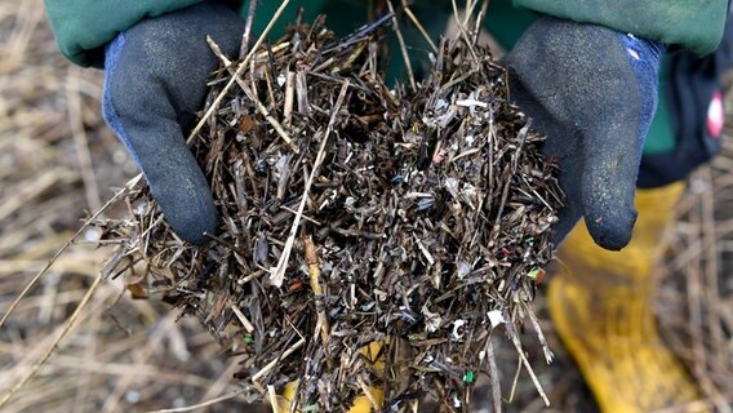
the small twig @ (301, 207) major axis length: 113 millimeters.
